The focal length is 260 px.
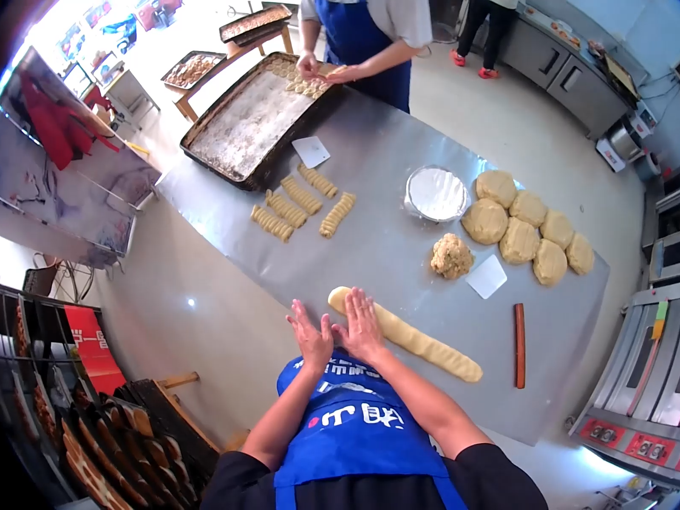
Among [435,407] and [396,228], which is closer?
[435,407]

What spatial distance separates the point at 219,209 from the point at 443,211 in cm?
73.2

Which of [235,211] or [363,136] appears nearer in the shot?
[235,211]

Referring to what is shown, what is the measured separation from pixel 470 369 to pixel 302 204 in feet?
2.275

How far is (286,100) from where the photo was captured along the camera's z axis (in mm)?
861

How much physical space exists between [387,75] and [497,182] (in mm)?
575

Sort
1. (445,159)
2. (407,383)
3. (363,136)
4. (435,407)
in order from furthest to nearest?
1. (363,136)
2. (445,159)
3. (407,383)
4. (435,407)

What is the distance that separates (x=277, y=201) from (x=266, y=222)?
7.4cm

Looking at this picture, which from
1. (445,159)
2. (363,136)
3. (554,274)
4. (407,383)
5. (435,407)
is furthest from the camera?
(363,136)

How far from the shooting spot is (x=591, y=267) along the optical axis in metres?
0.614

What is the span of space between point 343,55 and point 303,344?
37.42 inches

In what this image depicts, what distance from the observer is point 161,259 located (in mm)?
1680

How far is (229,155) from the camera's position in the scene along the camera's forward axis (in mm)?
819

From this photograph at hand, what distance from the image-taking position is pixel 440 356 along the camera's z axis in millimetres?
647

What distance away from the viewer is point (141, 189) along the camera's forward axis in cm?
165.1

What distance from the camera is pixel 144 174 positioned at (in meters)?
1.569

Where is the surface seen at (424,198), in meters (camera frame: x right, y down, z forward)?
(0.255, -0.173, 0.761)

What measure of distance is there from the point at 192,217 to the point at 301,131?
0.489m

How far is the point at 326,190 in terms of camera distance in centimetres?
81.1

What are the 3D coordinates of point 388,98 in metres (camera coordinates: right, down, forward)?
(0.177, -0.611, 0.882)

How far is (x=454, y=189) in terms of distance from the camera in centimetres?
75.8

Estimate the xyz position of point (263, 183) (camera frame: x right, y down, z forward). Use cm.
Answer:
(-26.3, -24.0, 84.3)
